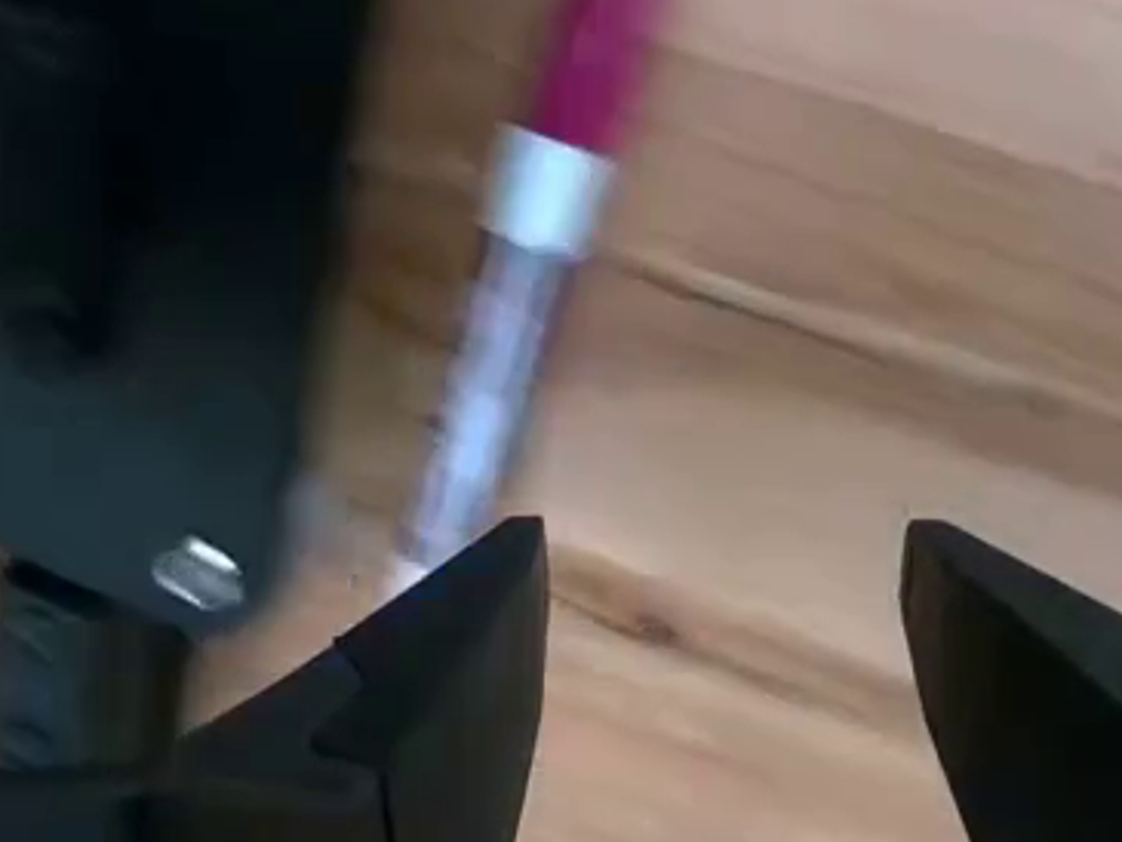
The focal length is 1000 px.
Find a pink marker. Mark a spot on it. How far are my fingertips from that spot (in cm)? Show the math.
Where the fingertips would meet: pixel (743, 572), depth ≈ 11.0 cm
Pink marker: pixel (557, 149), depth ≈ 12.1 cm
Forward = object depth - fingertip depth = 12.1 - 11.0 = 1.1 cm
Right of the fingertips ≈ -2.1 cm
Down from the fingertips ≈ -4.9 cm
Straight-line distance = √(forward² + right² + down²) = √(1.1² + (-2.1)² + (-4.9)²) = 5.4 cm
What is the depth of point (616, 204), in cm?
12.7
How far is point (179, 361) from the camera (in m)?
0.126
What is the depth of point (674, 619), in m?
0.140
